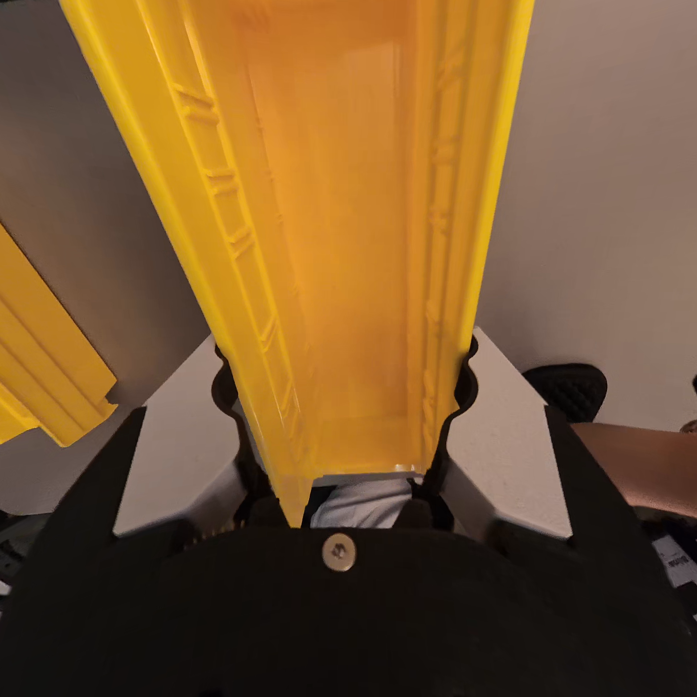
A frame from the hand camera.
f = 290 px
the long yellow bin located at (339, 226) vs point (36, 356) farther = point (36, 356)
the black chair located at (562, 388) depth = 37.1 cm
point (66, 424) camera range = 28.8 cm
the black chair located at (562, 388) distance from point (229, 103) = 43.4 cm
point (309, 173) depth estimate = 17.5 cm
